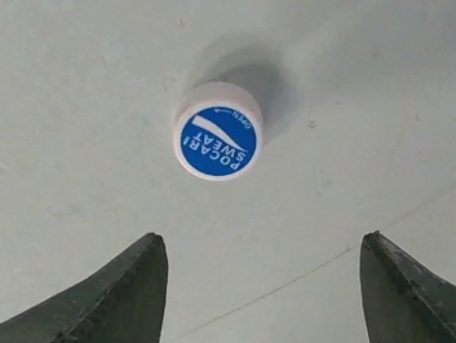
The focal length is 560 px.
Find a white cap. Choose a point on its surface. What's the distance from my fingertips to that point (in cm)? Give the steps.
Where the fingertips would meet: at (261, 244), depth ~ 14.9 cm
White cap: at (220, 118), depth ~ 17.4 cm
Ahead = object depth - fingertip depth = 17.4 - 14.9 = 2.5 cm
Right of the fingertips ~ -1.3 cm
Down from the fingertips ~ -3.6 cm
Straight-line distance = sqrt(ahead**2 + right**2 + down**2) = sqrt(2.5**2 + (-1.3)**2 + (-3.6)**2) = 4.6 cm
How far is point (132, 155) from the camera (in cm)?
19.4
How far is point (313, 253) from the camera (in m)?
0.220
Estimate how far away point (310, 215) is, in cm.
21.2
